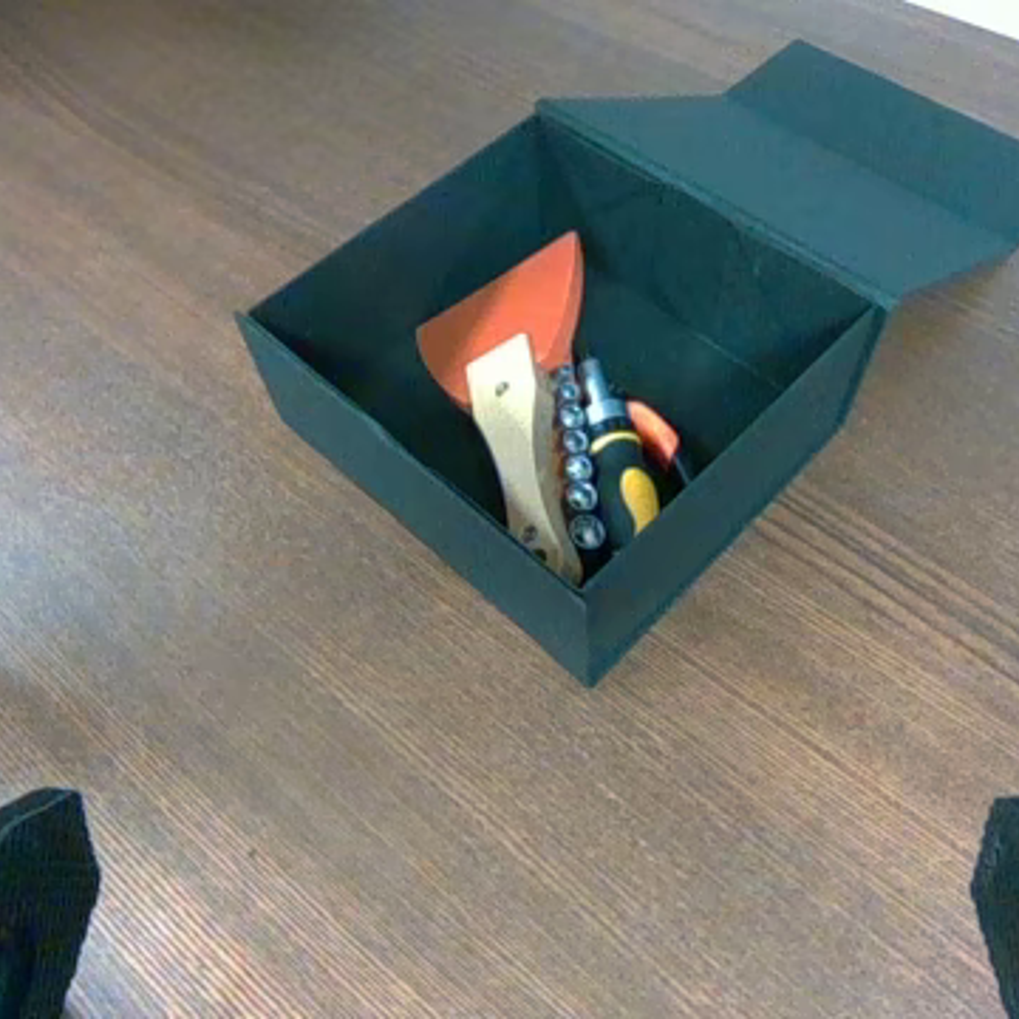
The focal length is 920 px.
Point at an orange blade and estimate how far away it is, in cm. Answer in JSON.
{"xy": [525, 301], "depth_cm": 43.5}
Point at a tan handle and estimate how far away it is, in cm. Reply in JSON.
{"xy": [513, 397], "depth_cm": 40.7}
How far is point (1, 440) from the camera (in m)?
0.460
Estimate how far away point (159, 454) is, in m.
0.450
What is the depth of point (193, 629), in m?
0.399
